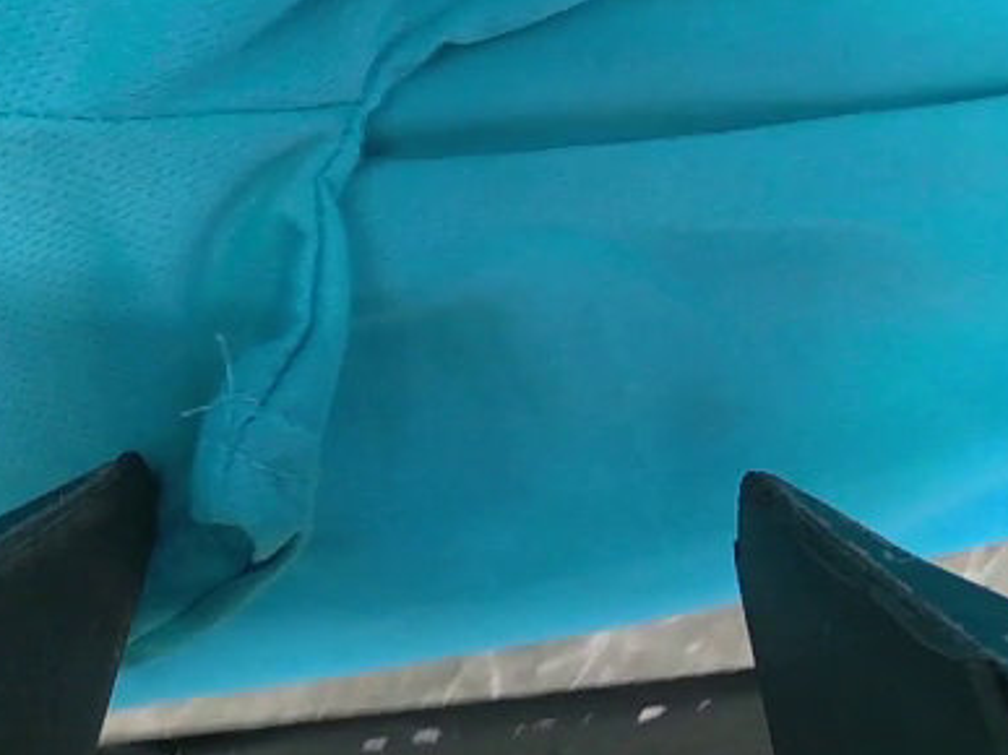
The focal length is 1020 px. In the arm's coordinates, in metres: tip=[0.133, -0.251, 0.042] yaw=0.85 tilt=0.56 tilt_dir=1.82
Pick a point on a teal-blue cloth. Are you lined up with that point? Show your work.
Teal-blue cloth: at (470, 149)
Where the gripper would land: (395, 416)
Offset right in the picture ≈ 0.014 m
Offset up in the picture ≈ 0.043 m
Picture right, in the arm's axes = (cos(yaw), sin(yaw)) = (cos(0.85), sin(0.85)) = (0.660, 0.751)
Picture up, in the arm's axes = (-sin(yaw), cos(yaw)) = (-0.751, 0.660)
Move = offset right · picture right + offset up · picture up = 0.014 · (0.660, 0.751) + 0.043 · (-0.751, 0.660) = (-0.023, 0.039) m
New position = tip + move = (0.133, -0.251) + (-0.023, 0.039) = (0.110, -0.212) m
Length of the move = √((-0.023)² + 0.039²) = 0.045 m
Lined up (within 0.02 m)? 0.045 ≥ 0.02, so no
